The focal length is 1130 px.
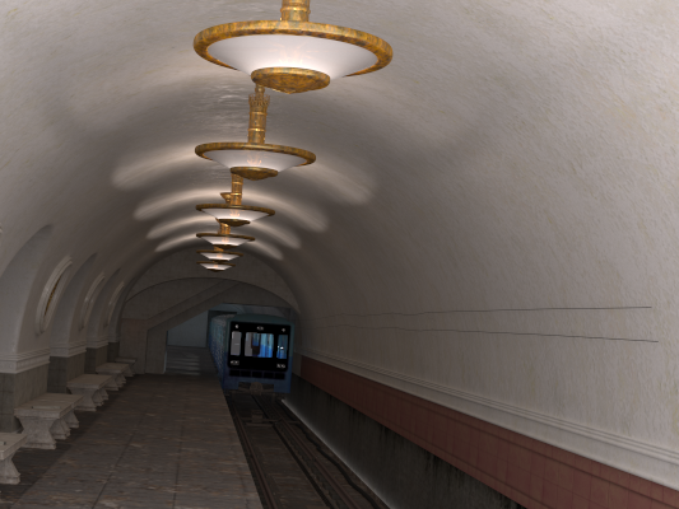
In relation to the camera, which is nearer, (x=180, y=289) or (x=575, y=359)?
(x=575, y=359)

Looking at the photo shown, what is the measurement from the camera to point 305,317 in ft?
107

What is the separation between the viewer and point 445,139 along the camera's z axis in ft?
32.3

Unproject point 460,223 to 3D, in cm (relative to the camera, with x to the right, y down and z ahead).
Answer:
(121, -31, 1164)

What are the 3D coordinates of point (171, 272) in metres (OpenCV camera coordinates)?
(-4.96, 0.54, 33.10)

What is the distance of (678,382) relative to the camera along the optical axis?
25.3 feet

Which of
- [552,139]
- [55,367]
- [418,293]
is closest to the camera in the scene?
[552,139]

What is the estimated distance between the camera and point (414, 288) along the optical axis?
15.6 metres

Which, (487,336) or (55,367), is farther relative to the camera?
(55,367)

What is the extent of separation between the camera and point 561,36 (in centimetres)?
656

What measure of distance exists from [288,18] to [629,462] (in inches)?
179

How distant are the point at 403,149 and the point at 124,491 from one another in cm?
453

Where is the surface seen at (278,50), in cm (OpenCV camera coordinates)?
(-30, -98, 548)

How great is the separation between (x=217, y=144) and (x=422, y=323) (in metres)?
7.42

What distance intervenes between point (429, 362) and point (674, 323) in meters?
8.13

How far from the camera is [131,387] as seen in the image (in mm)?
27842

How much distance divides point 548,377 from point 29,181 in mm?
5103

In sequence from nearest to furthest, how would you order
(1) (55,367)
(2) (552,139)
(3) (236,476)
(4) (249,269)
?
(2) (552,139), (3) (236,476), (1) (55,367), (4) (249,269)

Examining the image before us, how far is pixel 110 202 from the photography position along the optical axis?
15452 mm

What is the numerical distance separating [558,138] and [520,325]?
3579mm

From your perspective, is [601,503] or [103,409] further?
[103,409]

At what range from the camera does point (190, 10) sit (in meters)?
7.62

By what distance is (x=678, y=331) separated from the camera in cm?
760
